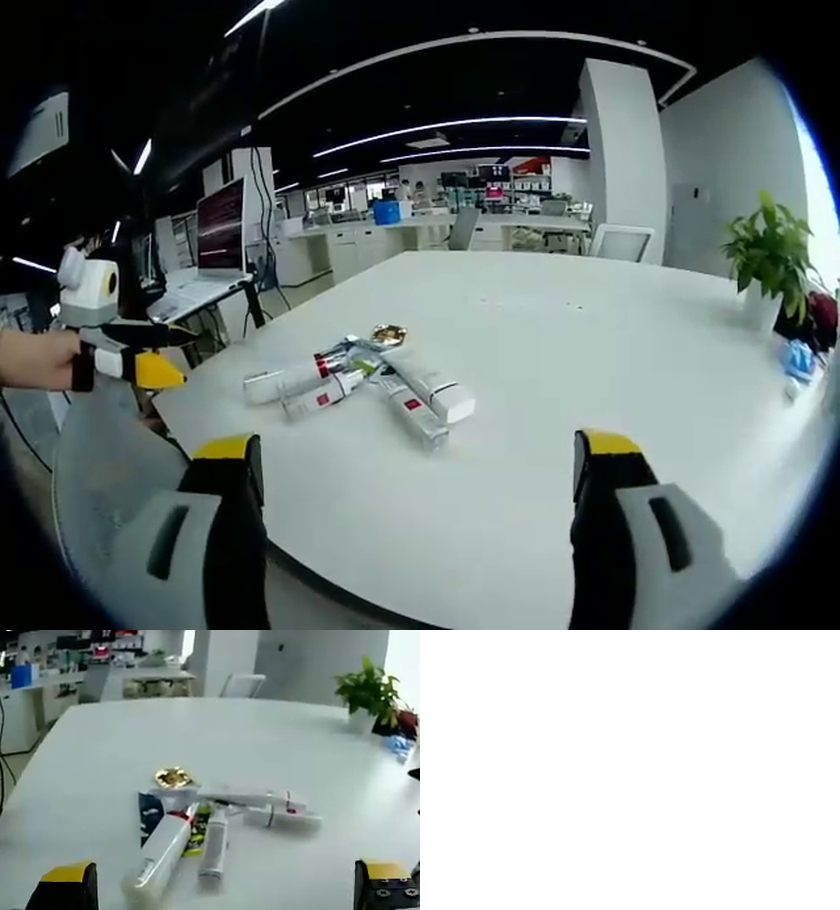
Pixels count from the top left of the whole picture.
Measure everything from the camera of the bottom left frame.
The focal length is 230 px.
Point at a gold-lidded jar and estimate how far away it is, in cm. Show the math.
Pixel: (169, 779)
Opposite edges: (156, 780), (188, 775)
Apparent size = sqrt((188 - 156)**2 + (780 - 775)**2) = 32 px
Real size ~ 6.5 cm
Distance from the camera = focal length * real size / apparent size = 230 * 6.5 / 32 = 46.7 cm
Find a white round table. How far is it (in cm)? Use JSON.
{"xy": [281, 761], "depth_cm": 56.7}
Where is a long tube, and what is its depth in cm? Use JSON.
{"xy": [264, 807], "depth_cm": 35.1}
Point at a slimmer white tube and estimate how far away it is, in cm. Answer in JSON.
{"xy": [212, 845], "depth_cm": 26.6}
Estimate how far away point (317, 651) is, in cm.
250.9
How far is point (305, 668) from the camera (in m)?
2.739
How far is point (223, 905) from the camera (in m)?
0.220
